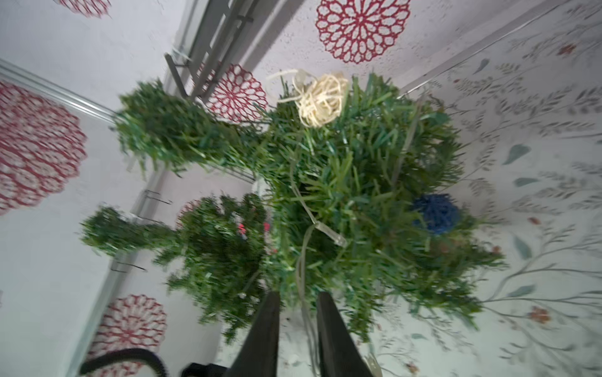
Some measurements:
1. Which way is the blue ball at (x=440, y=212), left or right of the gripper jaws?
right
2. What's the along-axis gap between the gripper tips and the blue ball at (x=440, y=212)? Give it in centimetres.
6.1
